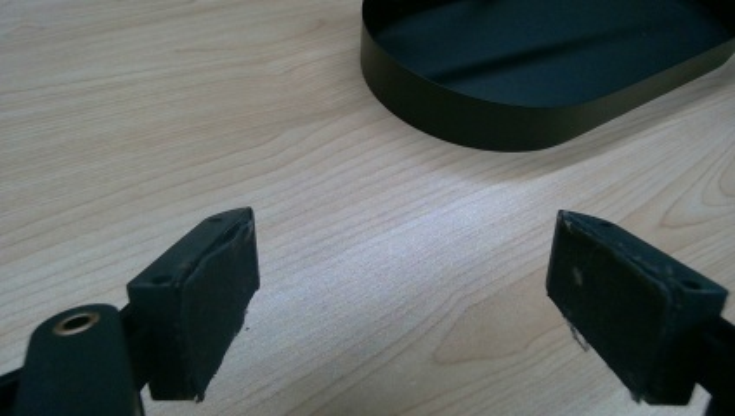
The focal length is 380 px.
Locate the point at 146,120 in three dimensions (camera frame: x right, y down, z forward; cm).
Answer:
(-11.5, -4.6, 19.4)

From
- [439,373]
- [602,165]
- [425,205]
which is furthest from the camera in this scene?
[602,165]

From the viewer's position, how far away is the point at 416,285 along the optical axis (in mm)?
149

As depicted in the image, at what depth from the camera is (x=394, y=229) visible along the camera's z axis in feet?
0.537

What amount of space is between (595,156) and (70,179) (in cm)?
25.7

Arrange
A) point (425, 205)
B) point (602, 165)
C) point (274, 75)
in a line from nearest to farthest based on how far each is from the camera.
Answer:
1. point (425, 205)
2. point (602, 165)
3. point (274, 75)

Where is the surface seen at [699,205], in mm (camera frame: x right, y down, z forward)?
(162, -1, 182)

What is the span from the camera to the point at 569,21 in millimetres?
271

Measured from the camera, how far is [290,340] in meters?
0.134

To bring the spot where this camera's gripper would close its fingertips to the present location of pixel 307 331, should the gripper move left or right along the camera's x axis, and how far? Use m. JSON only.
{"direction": "left", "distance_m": 0.031}

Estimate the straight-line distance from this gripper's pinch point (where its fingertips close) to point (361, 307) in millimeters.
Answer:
44

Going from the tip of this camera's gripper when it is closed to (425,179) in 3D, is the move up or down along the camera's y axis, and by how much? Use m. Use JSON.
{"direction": "up", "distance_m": 0.021}

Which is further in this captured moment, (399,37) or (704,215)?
(399,37)

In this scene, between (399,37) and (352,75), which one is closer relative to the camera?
(352,75)

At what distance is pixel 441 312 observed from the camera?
143mm

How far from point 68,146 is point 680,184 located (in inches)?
11.99

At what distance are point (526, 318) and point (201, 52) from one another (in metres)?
0.231

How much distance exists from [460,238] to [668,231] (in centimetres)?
9.9

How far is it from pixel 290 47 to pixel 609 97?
0.184 m

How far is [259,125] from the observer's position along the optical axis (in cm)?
19.6

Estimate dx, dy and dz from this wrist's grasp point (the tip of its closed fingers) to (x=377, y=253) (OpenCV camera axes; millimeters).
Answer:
(-6, 11, 43)

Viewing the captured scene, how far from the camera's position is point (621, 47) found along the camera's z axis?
256 mm

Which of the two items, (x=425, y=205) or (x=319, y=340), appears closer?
(x=319, y=340)

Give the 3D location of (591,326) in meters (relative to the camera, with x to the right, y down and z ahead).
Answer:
(0.048, 0.025, 0.080)

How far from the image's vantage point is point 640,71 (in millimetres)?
241

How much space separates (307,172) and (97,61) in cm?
15.4

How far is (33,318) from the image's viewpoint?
0.436 feet
